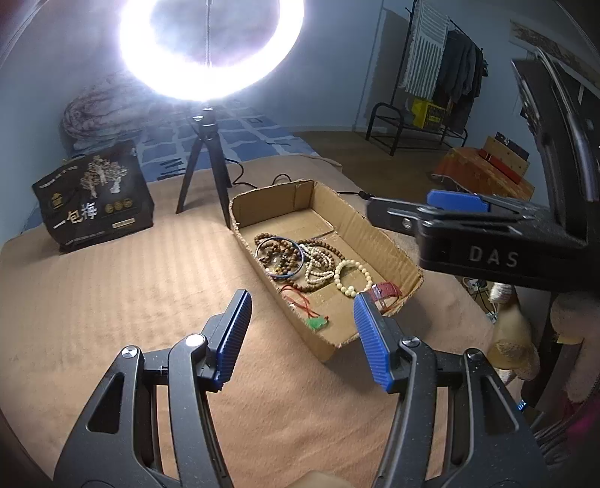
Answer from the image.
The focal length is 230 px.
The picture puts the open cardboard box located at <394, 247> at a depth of three hundred eleven millimetres.
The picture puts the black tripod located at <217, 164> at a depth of three hundred forty-three millimetres.
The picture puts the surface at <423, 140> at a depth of two thousand two hundred sixty-seven millimetres.
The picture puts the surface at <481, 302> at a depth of seven hundred four millimetres.
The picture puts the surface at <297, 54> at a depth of one thousand three hundred nineteen millimetres.
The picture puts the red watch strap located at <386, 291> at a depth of two hundred forty-five millimetres.
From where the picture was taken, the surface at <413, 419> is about forty-two millimetres away.
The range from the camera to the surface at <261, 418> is one hundred eighty-one millimetres.
